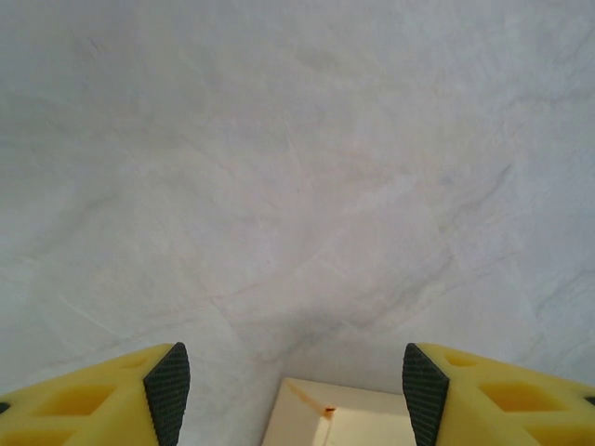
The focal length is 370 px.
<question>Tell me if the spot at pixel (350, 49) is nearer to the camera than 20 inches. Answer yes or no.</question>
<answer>Yes.</answer>
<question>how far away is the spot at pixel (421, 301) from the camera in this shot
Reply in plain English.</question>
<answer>About 9.5 inches from the camera.</answer>
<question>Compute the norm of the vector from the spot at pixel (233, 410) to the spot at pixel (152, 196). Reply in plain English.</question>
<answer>Just about 4.4 inches.</answer>
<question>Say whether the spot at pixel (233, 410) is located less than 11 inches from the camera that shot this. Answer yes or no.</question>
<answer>Yes.</answer>
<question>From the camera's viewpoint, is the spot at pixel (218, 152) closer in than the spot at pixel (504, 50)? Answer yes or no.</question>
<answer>Yes.</answer>
